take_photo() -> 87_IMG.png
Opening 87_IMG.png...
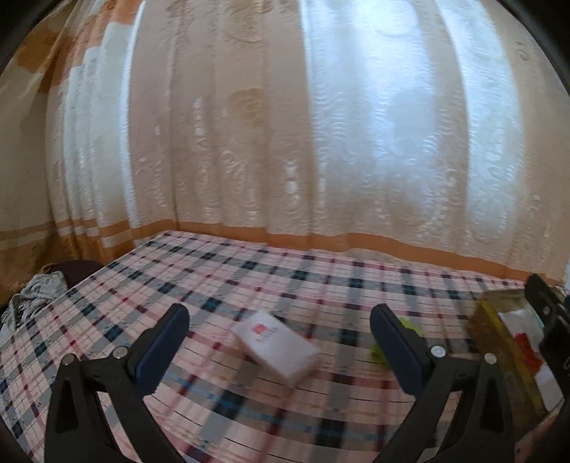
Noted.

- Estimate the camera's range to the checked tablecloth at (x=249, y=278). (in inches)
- Around 12.4 inches.
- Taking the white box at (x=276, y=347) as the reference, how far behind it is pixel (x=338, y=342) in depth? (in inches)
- Roughly 1.3 inches.
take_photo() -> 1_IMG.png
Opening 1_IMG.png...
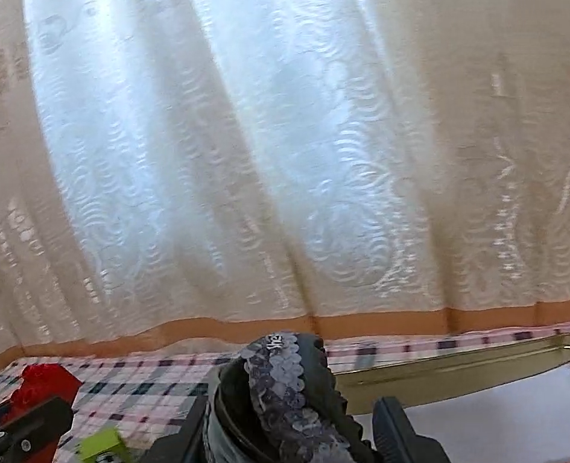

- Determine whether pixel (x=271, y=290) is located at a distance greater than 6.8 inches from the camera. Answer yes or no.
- yes
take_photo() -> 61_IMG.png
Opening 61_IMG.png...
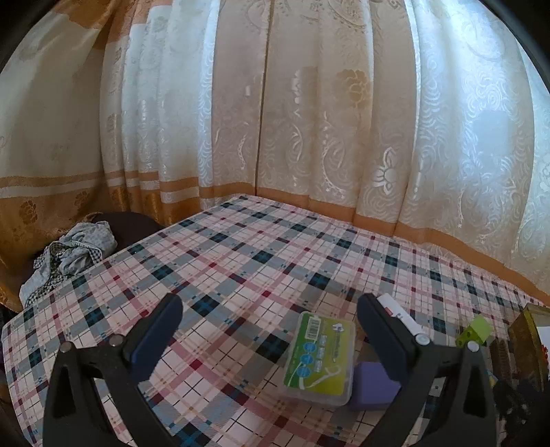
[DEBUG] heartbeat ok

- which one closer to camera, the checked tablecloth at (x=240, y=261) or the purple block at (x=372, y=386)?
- The purple block is closer.
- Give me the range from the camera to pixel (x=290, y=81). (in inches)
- About 12.5 inches.
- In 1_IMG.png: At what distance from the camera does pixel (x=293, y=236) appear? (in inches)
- Approximately 15.1 inches.
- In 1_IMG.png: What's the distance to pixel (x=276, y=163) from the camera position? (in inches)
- It's about 14.4 inches away.
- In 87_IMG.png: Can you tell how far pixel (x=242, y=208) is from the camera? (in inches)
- Approximately 16.2 inches.
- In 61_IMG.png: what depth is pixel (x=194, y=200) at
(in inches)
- Depth: 23.7 inches.
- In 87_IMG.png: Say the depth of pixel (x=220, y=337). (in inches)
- Approximately 8.2 inches.
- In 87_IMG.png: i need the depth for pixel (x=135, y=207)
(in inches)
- 17.8 inches, roughly.
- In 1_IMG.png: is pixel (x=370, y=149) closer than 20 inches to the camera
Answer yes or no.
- yes
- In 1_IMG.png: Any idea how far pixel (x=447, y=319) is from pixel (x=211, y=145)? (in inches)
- Roughly 11.8 inches in a straight line.
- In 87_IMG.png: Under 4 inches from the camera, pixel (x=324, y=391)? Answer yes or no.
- no
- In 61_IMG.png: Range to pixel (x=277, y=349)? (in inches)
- Estimated at 6.5 inches.
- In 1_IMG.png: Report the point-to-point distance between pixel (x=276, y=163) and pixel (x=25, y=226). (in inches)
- Looks like 16.6 inches.
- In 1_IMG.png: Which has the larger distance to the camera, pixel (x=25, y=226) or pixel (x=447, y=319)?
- Looks like pixel (x=25, y=226).
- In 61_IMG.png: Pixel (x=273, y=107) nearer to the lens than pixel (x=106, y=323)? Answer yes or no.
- no
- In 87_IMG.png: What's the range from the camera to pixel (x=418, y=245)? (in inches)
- Its depth is about 12.9 inches.
